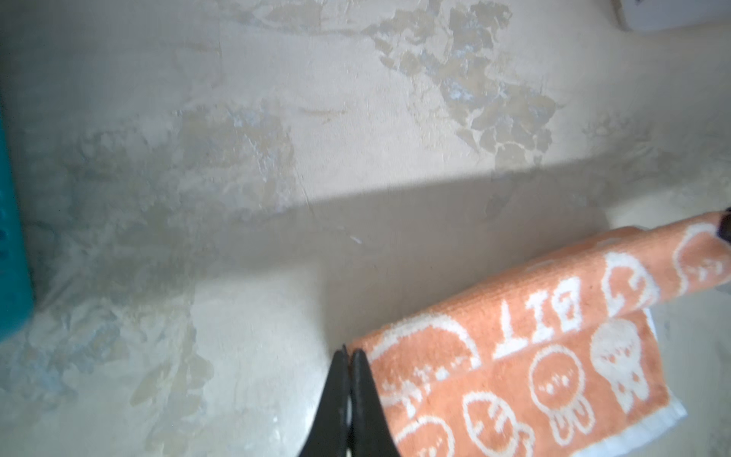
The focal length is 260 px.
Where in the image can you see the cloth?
(534, 356)

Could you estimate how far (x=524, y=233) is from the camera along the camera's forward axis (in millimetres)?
206

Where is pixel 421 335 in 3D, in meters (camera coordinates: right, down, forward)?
(0.027, 0.042, 0.101)

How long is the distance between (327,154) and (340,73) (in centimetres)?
6.0

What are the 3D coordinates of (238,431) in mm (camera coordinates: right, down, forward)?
(-72, 126, 163)

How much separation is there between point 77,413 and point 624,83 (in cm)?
47.6

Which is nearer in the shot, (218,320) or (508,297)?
(508,297)

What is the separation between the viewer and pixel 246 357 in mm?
167

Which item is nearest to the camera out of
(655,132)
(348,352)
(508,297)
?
(348,352)

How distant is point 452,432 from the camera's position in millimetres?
165

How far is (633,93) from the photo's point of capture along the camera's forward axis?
23.5cm

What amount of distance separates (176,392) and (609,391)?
0.995 feet

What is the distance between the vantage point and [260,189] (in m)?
0.177

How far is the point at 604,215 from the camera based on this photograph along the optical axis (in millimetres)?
219

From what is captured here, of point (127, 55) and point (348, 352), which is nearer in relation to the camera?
point (348, 352)

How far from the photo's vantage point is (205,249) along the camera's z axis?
16.9 cm

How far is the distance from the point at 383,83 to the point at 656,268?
19.9 centimetres

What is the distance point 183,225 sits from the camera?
168 mm
